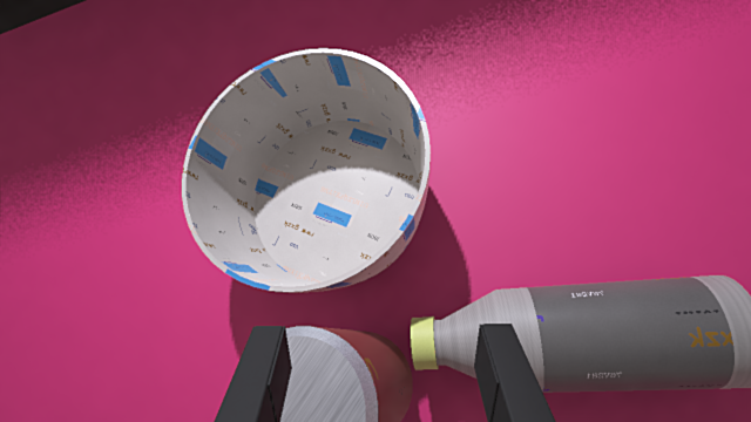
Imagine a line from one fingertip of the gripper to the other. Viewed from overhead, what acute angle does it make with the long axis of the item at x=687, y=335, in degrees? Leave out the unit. 2
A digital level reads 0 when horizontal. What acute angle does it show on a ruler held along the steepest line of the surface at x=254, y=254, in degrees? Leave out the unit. 80
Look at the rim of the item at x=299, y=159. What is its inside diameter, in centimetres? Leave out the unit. 15
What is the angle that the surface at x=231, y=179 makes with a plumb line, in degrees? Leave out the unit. 10
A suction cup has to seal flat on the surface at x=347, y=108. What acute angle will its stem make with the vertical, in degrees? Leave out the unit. 79
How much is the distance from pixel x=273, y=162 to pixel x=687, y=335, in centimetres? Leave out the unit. 29
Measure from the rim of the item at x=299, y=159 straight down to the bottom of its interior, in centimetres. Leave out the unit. 7
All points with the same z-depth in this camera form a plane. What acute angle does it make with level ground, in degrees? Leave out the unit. 21
